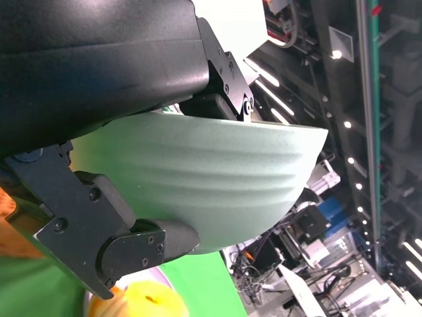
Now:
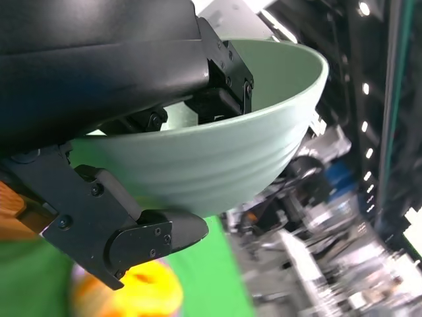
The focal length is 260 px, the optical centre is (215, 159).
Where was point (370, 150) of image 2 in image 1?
[359, 183]
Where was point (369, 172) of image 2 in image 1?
[360, 207]
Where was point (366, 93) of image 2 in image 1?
[349, 128]
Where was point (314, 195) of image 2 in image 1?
[309, 231]
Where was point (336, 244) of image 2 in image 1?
[337, 282]
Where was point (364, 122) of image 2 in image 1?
[350, 155]
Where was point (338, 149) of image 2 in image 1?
[328, 182]
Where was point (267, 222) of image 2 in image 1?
[264, 262]
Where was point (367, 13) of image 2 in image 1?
[339, 56]
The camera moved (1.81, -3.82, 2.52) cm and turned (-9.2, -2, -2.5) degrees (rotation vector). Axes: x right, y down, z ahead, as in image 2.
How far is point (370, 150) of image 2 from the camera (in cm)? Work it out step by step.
In image 1: (359, 183)
Lens distortion: small
Corrected for the turn = (359, 183) rotated by (9.2, 2, 2.5) degrees = (370, 148)
Shift in y = 148 − 150 = -2 px, too small to triangulate
Depth ≈ 546.1 cm
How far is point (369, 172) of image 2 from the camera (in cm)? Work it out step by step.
In image 1: (360, 207)
Lens distortion: small
Corrected for the turn = (360, 207) rotated by (9.2, 2, 2.5) degrees = (368, 172)
Shift in x = 368 − 369 = -1 px, too small to triangulate
Depth ≈ 549.7 cm
